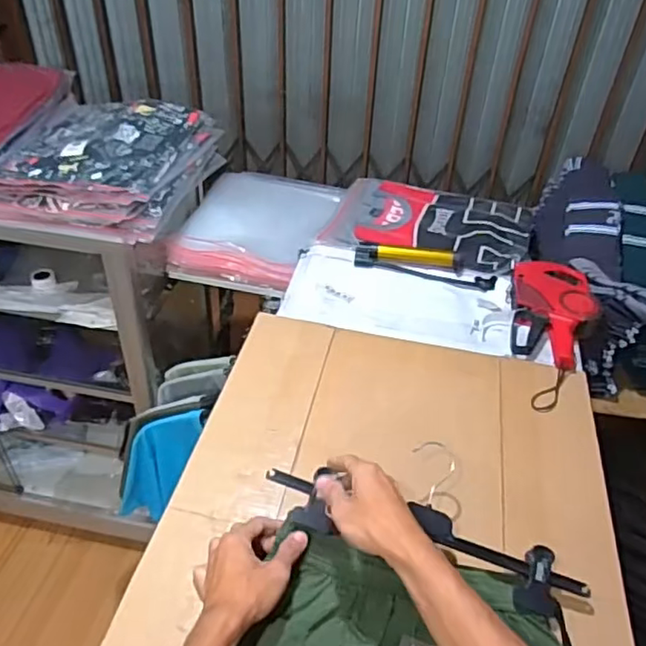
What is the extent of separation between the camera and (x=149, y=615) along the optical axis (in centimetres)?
57.9

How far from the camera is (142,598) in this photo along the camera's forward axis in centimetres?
58.9

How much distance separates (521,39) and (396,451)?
157.2 cm

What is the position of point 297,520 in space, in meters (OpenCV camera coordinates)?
(-0.027, 0.209, 0.626)

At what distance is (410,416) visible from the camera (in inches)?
30.81

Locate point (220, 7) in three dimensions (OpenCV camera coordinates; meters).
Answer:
(-0.336, -1.032, 1.932)

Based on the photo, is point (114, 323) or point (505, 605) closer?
point (505, 605)

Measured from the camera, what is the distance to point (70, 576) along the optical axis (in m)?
1.577

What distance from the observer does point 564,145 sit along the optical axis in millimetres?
1946

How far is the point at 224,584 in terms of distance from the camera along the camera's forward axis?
20.84 inches

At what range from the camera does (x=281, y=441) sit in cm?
75.0

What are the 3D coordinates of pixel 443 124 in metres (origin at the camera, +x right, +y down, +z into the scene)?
(0.412, -0.679, 2.021)

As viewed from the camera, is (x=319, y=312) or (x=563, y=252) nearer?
(x=319, y=312)

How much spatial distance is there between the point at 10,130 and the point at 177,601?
3.014 feet

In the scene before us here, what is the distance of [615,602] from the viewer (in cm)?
61.4

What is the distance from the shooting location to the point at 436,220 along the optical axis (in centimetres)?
116.7

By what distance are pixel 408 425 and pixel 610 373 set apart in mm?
433

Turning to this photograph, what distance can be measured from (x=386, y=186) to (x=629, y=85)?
105.1 cm

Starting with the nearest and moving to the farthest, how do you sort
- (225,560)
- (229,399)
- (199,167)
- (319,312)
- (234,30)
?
(225,560)
(229,399)
(319,312)
(199,167)
(234,30)

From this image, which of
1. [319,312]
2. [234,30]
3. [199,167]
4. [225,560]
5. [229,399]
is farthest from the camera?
[234,30]

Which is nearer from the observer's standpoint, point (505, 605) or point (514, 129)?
point (505, 605)

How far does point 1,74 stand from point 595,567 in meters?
1.318

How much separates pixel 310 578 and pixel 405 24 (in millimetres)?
1747
